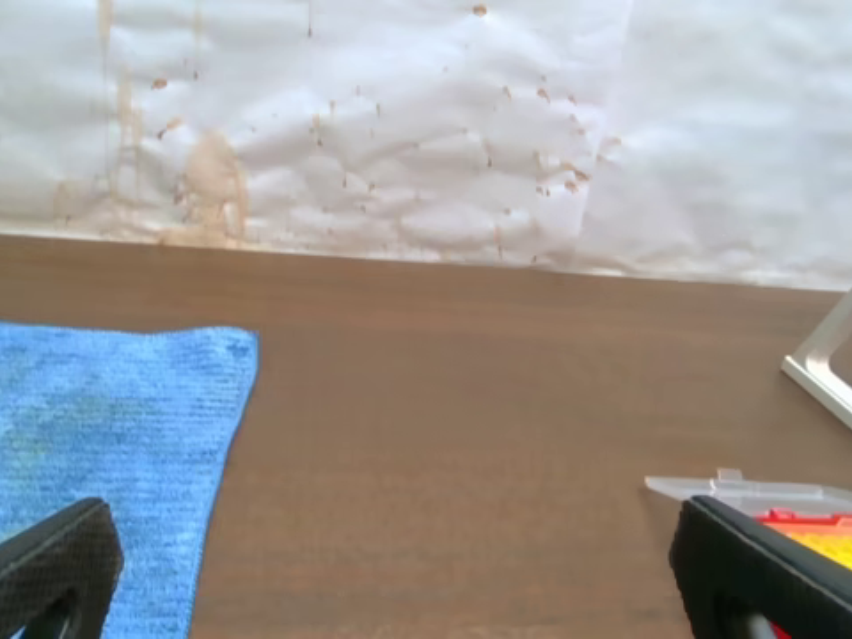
Along the gripper's pointing direction, the cloth at <22, 444> lies ahead of the fingertips by 18 cm.
The lateral move that lines the hand up with the cloth at <22, 444> is 22 cm left.
